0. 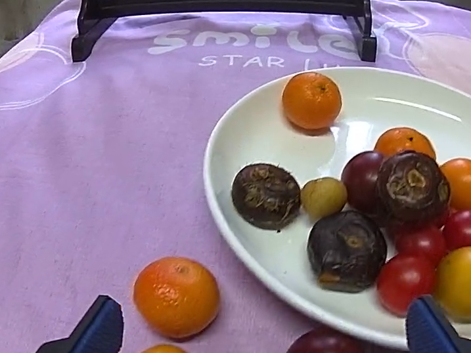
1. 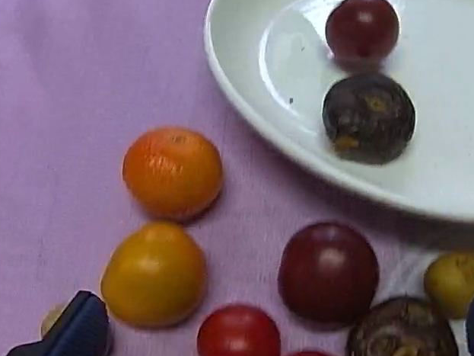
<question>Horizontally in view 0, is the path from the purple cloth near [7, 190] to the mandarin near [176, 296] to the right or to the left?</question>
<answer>Right</answer>
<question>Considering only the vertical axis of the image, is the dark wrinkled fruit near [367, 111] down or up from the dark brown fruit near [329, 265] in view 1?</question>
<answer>Up</answer>
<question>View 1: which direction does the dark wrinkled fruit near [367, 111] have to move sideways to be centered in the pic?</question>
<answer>Left</answer>
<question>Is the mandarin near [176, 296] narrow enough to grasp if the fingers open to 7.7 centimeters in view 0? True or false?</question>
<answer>True</answer>
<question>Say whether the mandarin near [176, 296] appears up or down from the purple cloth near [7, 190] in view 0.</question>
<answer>Down</answer>
